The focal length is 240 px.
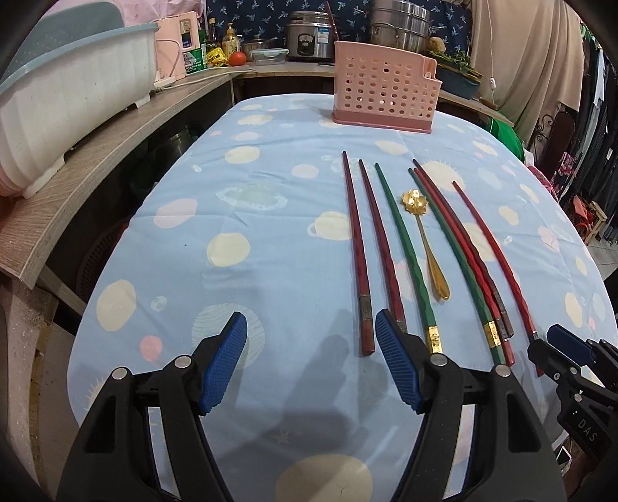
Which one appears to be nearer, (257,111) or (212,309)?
(212,309)

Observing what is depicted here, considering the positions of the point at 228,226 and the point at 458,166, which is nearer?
the point at 228,226

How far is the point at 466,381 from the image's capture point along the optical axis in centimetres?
6.3

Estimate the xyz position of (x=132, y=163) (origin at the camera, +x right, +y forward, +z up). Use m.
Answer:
(-0.482, 0.482, 0.237)

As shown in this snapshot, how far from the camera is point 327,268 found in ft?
0.56

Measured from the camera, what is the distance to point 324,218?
202mm

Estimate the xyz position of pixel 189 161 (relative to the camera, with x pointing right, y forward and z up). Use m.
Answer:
(-0.159, 0.271, 0.118)

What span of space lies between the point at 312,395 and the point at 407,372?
0.208 ft

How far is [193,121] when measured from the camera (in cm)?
55.4

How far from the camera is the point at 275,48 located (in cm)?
74.0

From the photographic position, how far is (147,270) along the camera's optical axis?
16.3cm

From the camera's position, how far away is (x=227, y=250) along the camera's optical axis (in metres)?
0.18

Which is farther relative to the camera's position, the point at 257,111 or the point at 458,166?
the point at 257,111

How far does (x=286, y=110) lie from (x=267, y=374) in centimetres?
44.0

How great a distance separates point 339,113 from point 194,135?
462mm

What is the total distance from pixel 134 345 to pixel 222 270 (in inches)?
3.50

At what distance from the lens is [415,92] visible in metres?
0.30

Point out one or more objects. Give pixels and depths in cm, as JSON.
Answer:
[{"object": "counter", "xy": [270, 231], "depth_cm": 19.1}, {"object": "gold spoon", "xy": [425, 239], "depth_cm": 18.9}, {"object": "single bright red chopstick", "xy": [500, 259], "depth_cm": 17.3}, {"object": "dark red chopstick", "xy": [357, 251], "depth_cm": 17.7}, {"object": "green chopstick", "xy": [406, 247], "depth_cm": 18.1}, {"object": "pink perforated utensil holder", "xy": [384, 92], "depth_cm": 30.5}]
